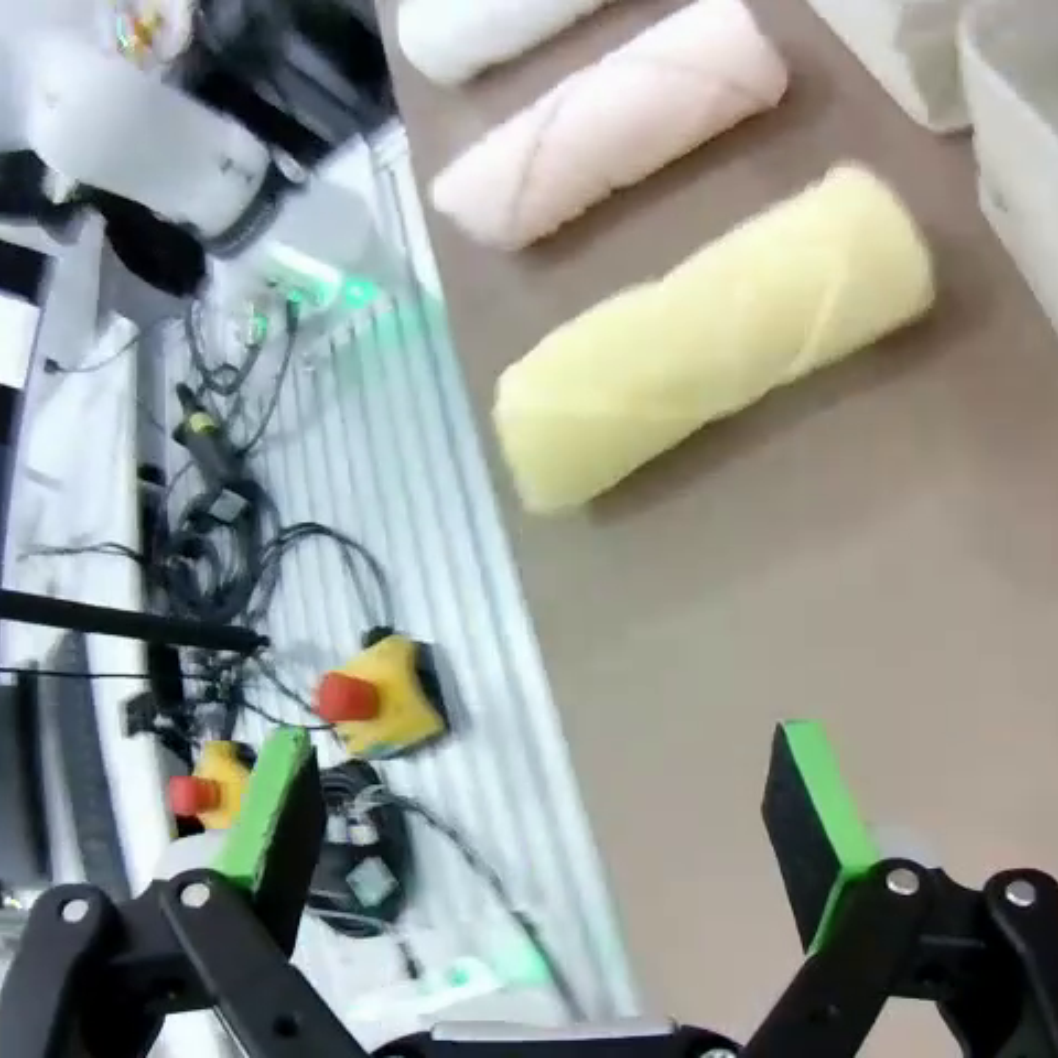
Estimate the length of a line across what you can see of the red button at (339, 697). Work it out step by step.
Actual size ≈ 4.8 cm
Opposite edges: (316, 697), (378, 697)
Size in the image = 378 − 316 = 62 px
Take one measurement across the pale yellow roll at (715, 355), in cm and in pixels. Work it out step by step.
Actual size ≈ 6.9 cm
Opposite edges: (670, 274), (744, 406)
Size in the image = √((744 − 670)² + (406 − 274)²) = 151 px
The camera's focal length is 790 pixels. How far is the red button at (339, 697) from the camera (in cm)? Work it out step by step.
Distance = focal length × actual size / size in the image = 790 × 4.8 / 62 = 61.2 cm
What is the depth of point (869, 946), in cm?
8.0
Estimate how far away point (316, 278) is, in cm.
78.3
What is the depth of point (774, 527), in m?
0.36
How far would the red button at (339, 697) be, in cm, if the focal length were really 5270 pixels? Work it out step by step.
Distance = focal length × actual size / size in the image = 5270 × 4.8 / 62 = 408.0 cm
